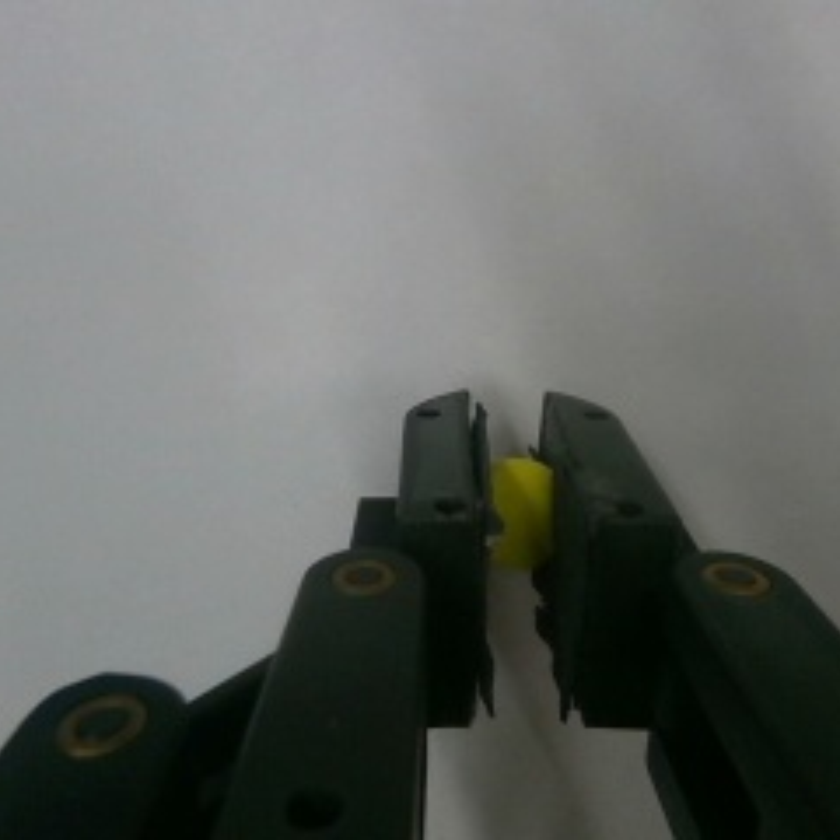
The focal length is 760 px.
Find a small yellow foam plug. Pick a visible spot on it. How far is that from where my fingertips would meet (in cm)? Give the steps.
Where the fingertips would meet: at (489, 463), depth ≈ 11.2 cm
Small yellow foam plug: at (519, 477), depth ≈ 9.2 cm
Ahead = object depth − fingertip depth = 9.2 − 11.2 = -2.0 cm
Right of the fingertips ≈ 0.2 cm
Down from the fingertips ≈ 0.1 cm
Straight-line distance = √(ahead² + right² + down²) = √((-2.0)² + 0.2² + 0.1²) = 2.0 cm
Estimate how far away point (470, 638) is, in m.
0.080
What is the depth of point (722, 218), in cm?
12.1
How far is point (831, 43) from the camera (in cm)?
12.4
